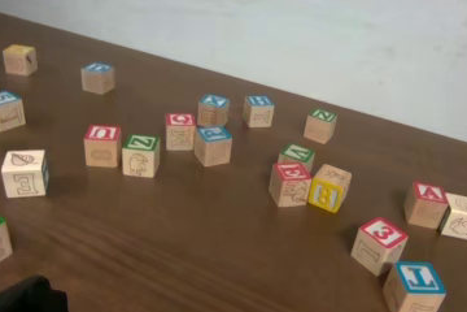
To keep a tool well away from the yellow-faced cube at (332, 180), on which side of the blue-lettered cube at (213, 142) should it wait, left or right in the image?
Left.
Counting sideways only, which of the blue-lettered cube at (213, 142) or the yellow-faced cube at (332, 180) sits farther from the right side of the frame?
The blue-lettered cube.
